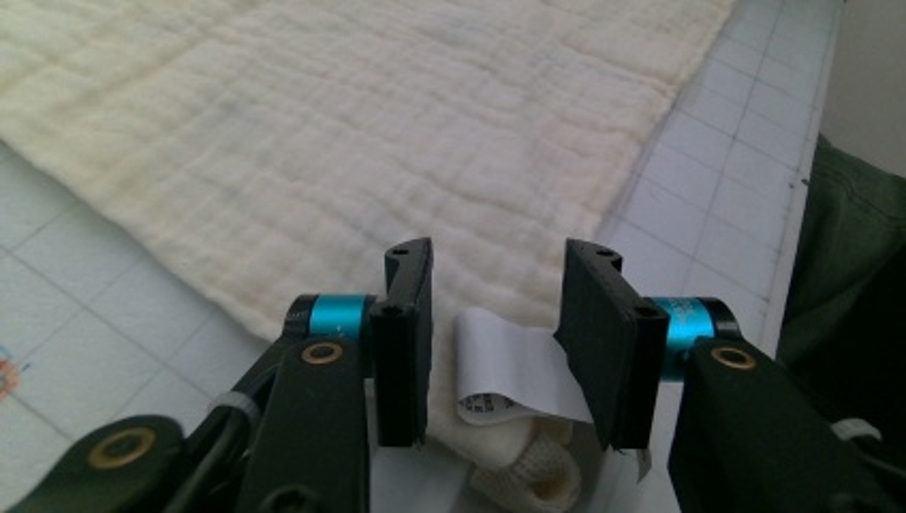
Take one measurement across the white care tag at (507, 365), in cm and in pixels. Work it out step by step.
Real size ≈ 2.2 cm
Opposite edges: (458, 366), (567, 364)
Size in the image = √((567 - 458)² + (366 - 364)²) = 109 px
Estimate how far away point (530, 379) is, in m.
0.087
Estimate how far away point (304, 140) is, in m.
0.135
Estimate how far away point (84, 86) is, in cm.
13.4
